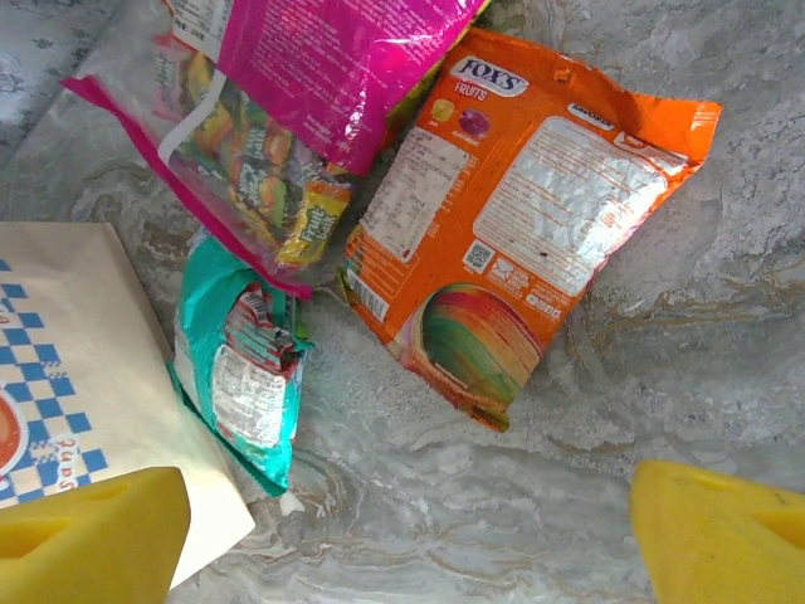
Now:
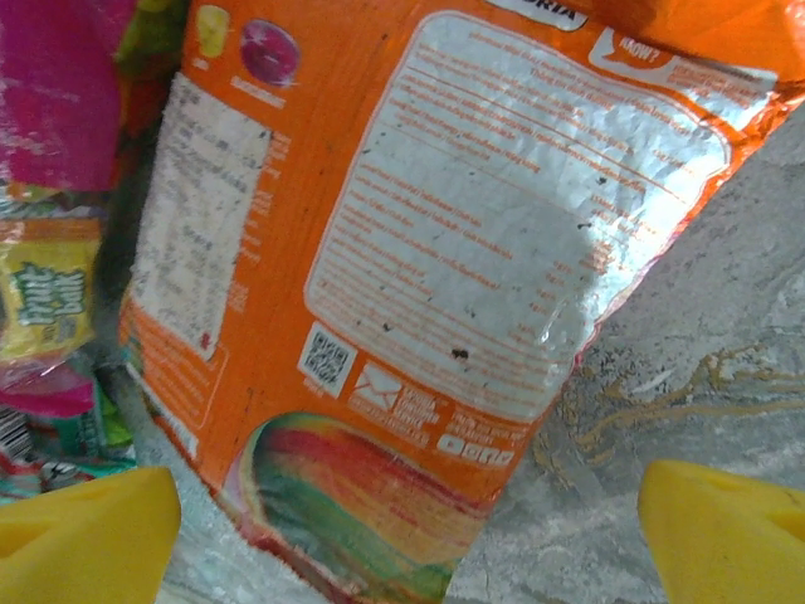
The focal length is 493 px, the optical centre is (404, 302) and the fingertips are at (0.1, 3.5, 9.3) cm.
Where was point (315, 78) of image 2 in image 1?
[495, 135]
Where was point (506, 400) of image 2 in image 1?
[560, 280]
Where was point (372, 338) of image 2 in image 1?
[503, 245]
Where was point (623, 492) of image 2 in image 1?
[614, 371]
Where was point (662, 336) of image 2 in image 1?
[640, 281]
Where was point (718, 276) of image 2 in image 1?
[669, 251]
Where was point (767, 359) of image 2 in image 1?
[691, 294]
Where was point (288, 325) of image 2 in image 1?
[460, 240]
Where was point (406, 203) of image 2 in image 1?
[529, 188]
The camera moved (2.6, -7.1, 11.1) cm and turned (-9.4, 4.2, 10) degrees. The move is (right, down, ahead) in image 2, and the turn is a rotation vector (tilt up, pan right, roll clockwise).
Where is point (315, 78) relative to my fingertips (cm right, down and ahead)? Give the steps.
Match in image 1: (495, 135)
Lens distortion: small
With the camera's turn undone = (495, 135) rotated by (9.4, -4.2, -10) degrees = (424, 30)
Shift in x = 424 - 315 = 109 px
Pixels from centre = 424 - 404 = 20 px
Depth = (focal length * move right - pixels from centre * move ahead) / shift = (493 * 2.6 - 20 * 11.1) / 109 = (1281.8 - 222) / 109 = 1059.8 / 109 = 9.7 cm
Right of the camera = (x - centre x) * depth / focal length = (315 - 404) * 9.7 / 493 = -1.8 cm
Down from the camera = (y - centre y) * depth / focal length = (78 - 302) * 9.7 / 493 = -4.4 cm
From the fingertips = (right, down, depth) - fingertips = (-1.8, -4.4, 9.7) - (0.1, 3.5, 9.3) = (-1.9, -7.9, 0.4) cm
Between the fingers? no
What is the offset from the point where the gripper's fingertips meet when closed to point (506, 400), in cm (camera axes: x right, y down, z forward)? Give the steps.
Match in image 1: (560, 280)
Lens distortion: small
With the camera's turn undone = (560, 280) rotated by (9.4, -4.2, -10) degrees = (511, 175)
Shift in y = 175 - 400 = -225 px
Pixels from centre = 175 - 302 = -127 px
Depth = (focal length * move down - pixels from centre * move ahead) / shift = (493 * (-7.1) - (-127) * 11.1) / (-225) = (-3500.3 - (-1409.7)) / (-225) = -2090.6 / (-225) = 9.3 cm
Right of the camera = (x - centre x) * depth / focal length = (506 - 404) * 9.3 / 493 = 1.9 cm
Down from the camera = (y - centre y) * depth / focal length = (400 - 302) * 9.3 / 493 = 1.8 cm
From the fingertips = (right, down, depth) - fingertips = (1.9, 1.8, 9.3) - (0.1, 3.5, 9.3) = (1.8, -1.7, 0.0) cm
Between the fingers? maybe
